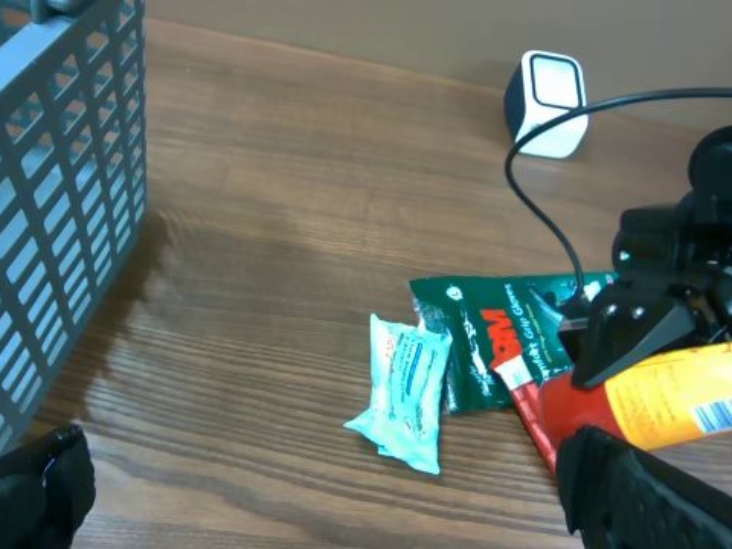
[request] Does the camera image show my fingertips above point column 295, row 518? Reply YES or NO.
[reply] YES
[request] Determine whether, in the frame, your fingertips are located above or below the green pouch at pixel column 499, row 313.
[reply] Below
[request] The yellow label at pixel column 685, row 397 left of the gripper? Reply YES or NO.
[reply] NO
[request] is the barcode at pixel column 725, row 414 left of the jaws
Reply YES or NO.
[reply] NO
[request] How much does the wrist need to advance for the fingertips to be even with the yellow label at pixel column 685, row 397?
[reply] Roughly 15.0 centimeters
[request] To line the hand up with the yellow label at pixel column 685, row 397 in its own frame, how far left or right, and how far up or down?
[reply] Right by 20.1 centimeters and down by 11.3 centimeters
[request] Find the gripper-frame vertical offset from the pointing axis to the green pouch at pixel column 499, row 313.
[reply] Down by 17.7 centimeters
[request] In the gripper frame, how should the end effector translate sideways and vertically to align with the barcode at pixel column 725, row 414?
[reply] Right by 21.8 centimeters and down by 11.6 centimeters
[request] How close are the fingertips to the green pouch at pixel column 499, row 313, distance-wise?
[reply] Roughly 42.8 centimeters
